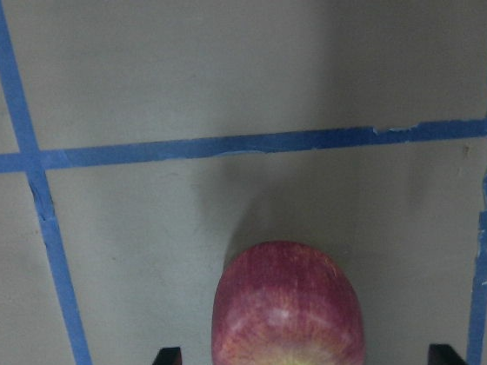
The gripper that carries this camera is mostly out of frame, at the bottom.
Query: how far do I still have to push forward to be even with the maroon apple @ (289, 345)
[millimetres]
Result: 7mm
